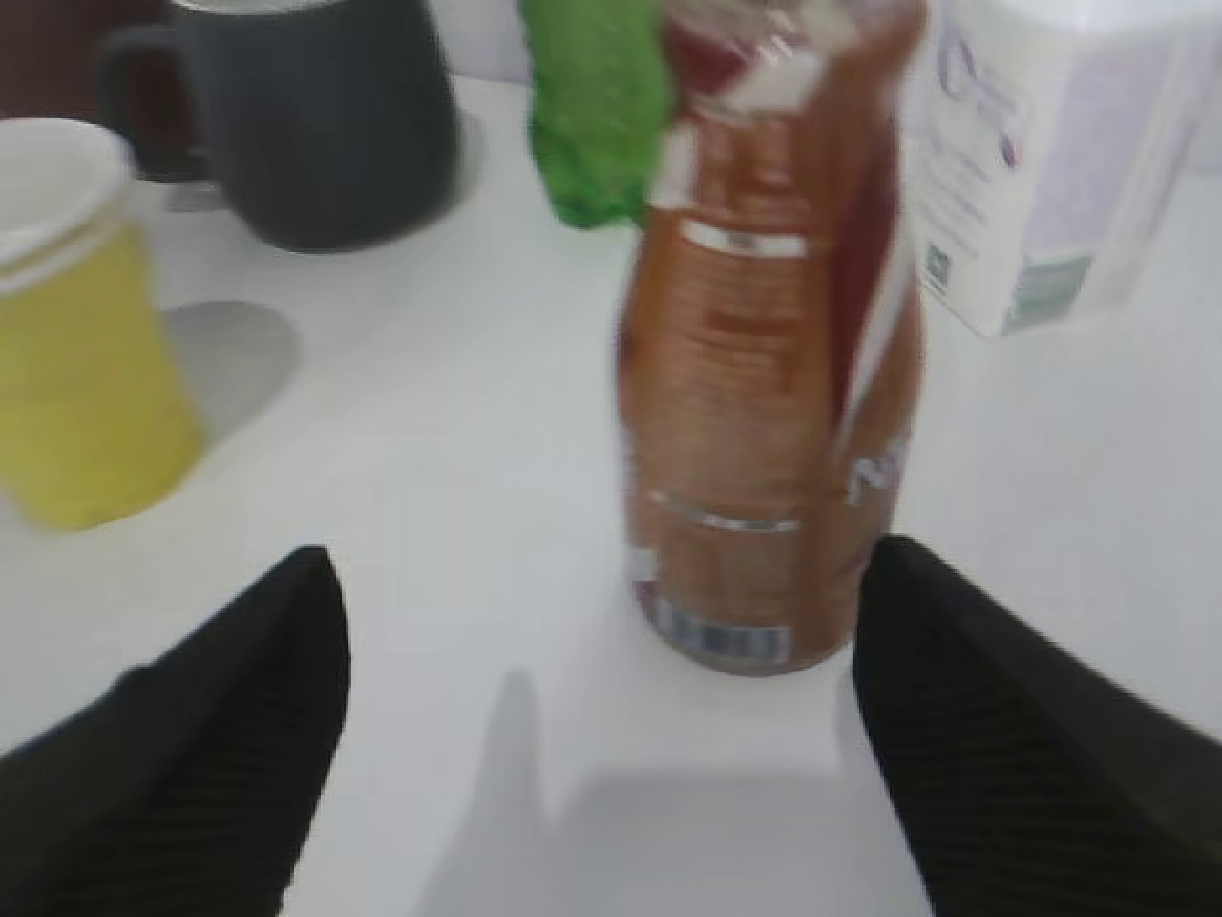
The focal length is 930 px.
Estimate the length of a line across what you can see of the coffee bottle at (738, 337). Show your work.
Actual span ≈ 4.7 cm
Edges: (619, 336), (923, 340)
Span in pixels = √((923 - 619)² + (340 - 336)²) = 304 px
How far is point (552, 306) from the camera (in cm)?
27.4
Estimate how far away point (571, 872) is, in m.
0.16
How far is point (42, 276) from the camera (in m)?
0.18
